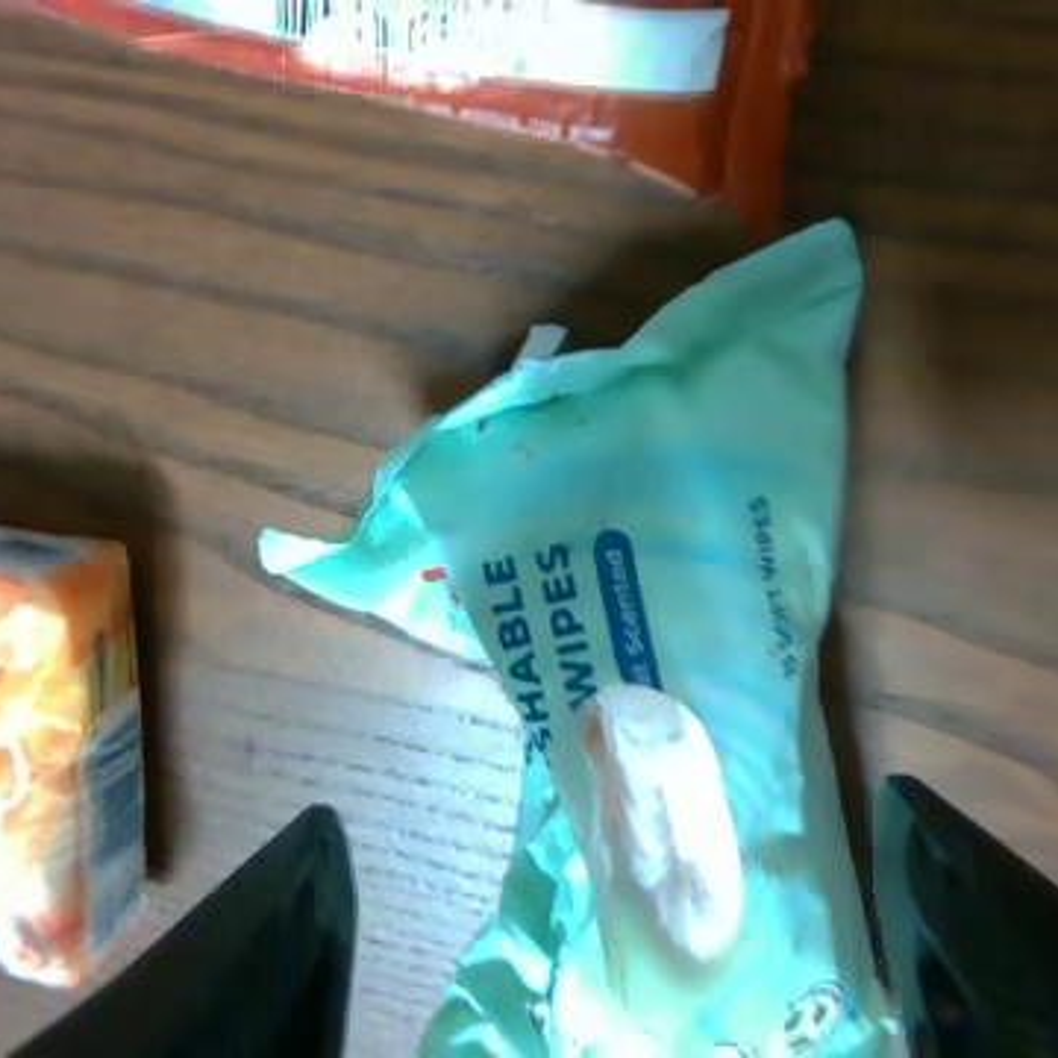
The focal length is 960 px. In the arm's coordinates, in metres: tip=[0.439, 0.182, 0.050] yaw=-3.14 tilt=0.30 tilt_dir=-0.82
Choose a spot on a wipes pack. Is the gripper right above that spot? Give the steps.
Wipes pack: at (592, 542)
Where the gripper would land: (601, 834)
Error right in the image ≈ -0.003 m
Error up in the image ≈ 0.030 m
Image right, in the arm's axes = (cos(yaw), sin(yaw)) = (cos(-3.14), sin(-3.14)) = (-1.000, -0.002)
Image up, in the arm's axes = (-sin(yaw), cos(yaw)) = (0.002, -1.000)
Move = error right · image right + error up · image up = -0.003 · (-1.000, -0.002) + 0.030 · (0.002, -1.000) = (0.003, -0.030) m
New position = tip + move = (0.439, 0.182) + (0.003, -0.030) = (0.442, 0.152) m
Distance to move = √(0.003² + (-0.030)²) = 0.030 m
Lined up (within 0.02 m)? 0.030 ≥ 0.02, so no
